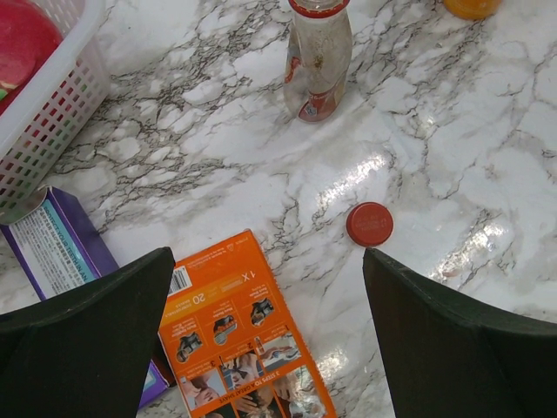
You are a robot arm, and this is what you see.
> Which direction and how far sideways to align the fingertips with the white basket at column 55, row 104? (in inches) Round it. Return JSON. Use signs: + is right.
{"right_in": -7}
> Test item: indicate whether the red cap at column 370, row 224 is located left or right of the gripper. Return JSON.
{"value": "right"}
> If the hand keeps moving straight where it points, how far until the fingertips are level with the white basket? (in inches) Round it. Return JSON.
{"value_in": 6}
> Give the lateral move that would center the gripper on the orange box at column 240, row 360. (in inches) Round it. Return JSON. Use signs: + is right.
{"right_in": -1}
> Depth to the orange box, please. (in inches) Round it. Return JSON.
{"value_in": 10}
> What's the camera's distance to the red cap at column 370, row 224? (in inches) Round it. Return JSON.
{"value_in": 12}
